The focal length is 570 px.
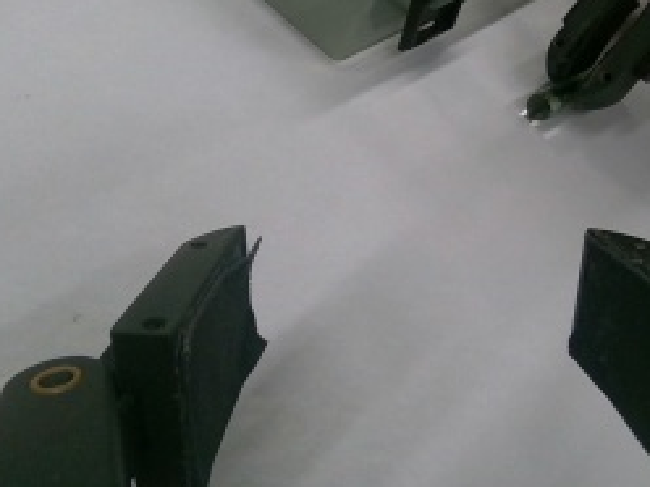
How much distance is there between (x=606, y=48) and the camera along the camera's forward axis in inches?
8.07

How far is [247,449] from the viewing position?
121mm

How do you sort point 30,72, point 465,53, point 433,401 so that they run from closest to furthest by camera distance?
point 433,401 < point 30,72 < point 465,53

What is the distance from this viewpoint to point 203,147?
16.1 cm

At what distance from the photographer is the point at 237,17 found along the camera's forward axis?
19.3cm

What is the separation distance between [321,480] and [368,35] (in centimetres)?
13.7

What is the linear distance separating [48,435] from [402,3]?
0.17 m

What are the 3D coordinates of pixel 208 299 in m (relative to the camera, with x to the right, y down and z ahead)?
(-0.016, 0.008, 0.077)

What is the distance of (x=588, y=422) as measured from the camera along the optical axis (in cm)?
14.2

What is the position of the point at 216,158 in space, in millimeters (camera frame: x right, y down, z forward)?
(-30, -23, 160)

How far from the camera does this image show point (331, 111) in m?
0.18

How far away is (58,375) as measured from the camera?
0.07 m

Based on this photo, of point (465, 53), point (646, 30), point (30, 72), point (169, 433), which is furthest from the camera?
point (465, 53)

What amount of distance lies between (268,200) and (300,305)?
3.2 centimetres

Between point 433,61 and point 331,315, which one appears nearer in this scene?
point 331,315

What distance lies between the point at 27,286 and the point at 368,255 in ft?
0.27

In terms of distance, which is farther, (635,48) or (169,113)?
(635,48)

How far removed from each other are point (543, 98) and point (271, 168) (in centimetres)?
10.5

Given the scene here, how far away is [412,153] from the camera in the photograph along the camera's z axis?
0.586 feet

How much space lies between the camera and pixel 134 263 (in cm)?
13.8

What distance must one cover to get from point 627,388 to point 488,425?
0.06 meters

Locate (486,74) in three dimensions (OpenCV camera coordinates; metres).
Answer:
(0.060, -0.062, 0.209)

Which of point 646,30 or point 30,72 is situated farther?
point 646,30
